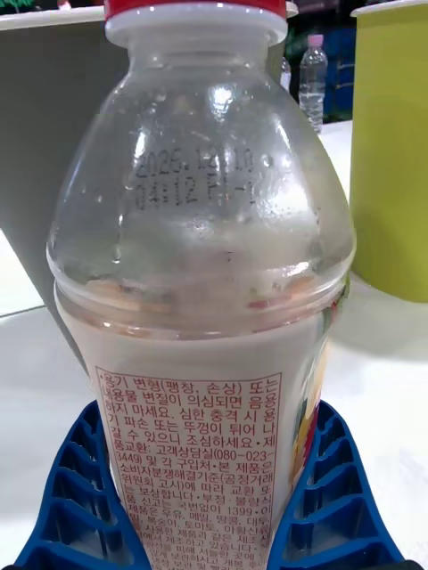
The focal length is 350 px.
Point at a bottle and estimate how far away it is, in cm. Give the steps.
Pixel: (314, 64)
Opposite edges: (300, 82), (325, 84)
Span in pixels = sqrt((325 - 300)**2 + (84 - 82)**2) = 25 px
Physical span ~ 5.7 cm
Distance = focal length * physical span / span in pixels = 350 * 5.7 / 25 = 79.8 cm
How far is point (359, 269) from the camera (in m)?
0.363
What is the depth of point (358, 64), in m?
0.281
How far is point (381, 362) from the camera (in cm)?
27.0
